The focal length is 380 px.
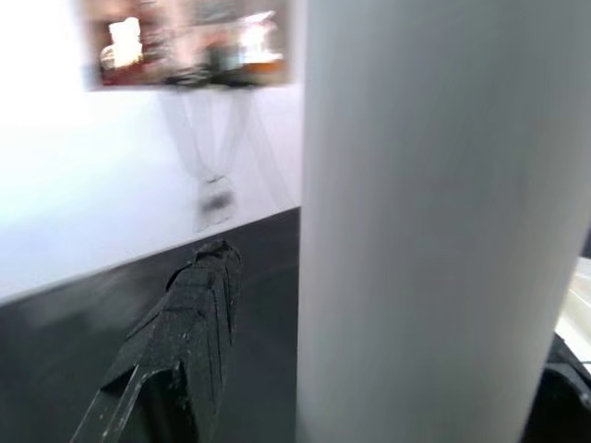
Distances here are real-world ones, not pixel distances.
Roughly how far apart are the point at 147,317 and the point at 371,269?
4.5cm

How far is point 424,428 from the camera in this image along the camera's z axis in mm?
59

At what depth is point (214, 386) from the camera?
0.245 ft

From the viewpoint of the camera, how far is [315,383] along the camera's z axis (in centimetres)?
6.6

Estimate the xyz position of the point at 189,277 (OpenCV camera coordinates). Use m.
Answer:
(-0.023, 0.013, 0.080)

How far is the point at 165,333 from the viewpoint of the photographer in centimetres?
6.6

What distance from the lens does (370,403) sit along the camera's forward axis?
0.197ft

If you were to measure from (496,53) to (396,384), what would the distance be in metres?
0.047

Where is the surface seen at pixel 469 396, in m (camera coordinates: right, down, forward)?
(0.026, 0.027, 0.056)

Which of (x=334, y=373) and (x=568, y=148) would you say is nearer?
(x=568, y=148)

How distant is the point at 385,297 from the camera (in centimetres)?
5.4

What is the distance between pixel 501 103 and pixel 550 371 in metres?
0.047

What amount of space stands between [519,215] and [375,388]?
3.4 centimetres

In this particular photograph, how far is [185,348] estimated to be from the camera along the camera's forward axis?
0.064 meters

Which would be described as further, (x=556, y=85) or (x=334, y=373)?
(x=334, y=373)

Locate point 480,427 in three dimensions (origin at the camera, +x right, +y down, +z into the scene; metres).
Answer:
(0.029, 0.034, 0.059)

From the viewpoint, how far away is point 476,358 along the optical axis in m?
0.054

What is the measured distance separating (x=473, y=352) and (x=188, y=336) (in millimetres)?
46

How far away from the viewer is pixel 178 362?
62 millimetres

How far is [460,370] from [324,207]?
0.031m
